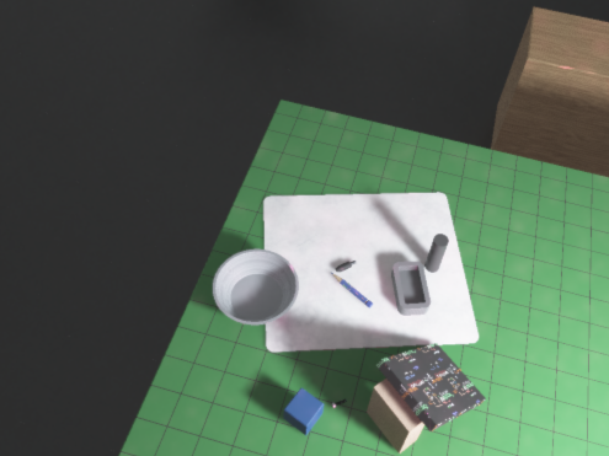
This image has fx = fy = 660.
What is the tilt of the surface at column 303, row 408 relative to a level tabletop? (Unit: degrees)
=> 0
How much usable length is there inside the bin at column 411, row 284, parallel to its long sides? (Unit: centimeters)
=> 7
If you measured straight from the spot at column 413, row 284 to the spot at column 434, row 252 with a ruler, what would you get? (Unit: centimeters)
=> 6
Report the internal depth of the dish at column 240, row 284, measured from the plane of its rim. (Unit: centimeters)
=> 3
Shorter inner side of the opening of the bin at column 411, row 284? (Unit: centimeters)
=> 3
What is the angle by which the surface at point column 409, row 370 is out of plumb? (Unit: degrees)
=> 50
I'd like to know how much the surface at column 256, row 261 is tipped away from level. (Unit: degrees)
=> 59
